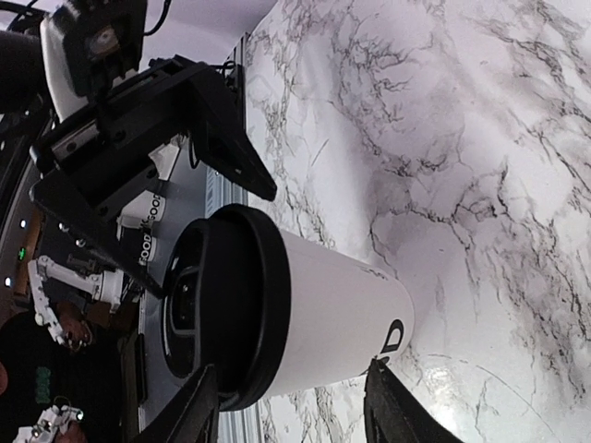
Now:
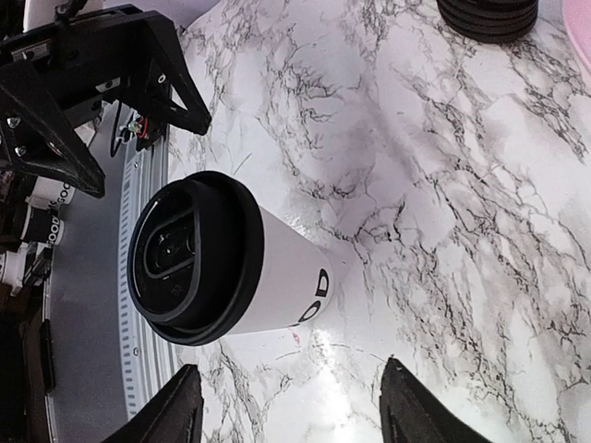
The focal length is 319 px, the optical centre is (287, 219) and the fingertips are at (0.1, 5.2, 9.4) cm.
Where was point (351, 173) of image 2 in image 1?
[439, 142]
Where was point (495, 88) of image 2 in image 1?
[584, 12]
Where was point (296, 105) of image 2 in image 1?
[369, 79]
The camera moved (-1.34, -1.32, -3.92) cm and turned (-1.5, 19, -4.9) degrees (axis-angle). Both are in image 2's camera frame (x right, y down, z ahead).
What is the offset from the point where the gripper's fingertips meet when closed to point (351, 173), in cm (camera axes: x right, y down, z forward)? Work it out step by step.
Same point in image 1: (439, 142)
Lens distortion: too large to triangulate
Depth by eye ≈ 24.2 cm
Right of the camera = (x - centre x) · depth / focal length = (351 - 287) · 24.2 / 319 = 4.9 cm
Down from the camera = (y - centre y) · depth / focal length = (173 - 219) · 24.2 / 319 = -3.5 cm
Offset = (right, down, depth) - fingertips = (4.9, -3.5, 24.2) - (0.1, 5.2, 9.4) = (4.8, -8.7, 14.8) cm
Between the fingers? no
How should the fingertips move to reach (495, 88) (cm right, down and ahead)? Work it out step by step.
Same point in image 1: (584, 12)
Lens distortion: too large to triangulate
Depth by eye ≈ 19.0 cm
Right of the camera ≈ 15.5 cm
Down from the camera ≈ -9.8 cm
Offset = (right, down, depth) - fingertips = (15.5, -9.8, 19.0) - (0.1, 5.2, 9.4) = (15.4, -15.0, 9.6) cm
Between the fingers? no
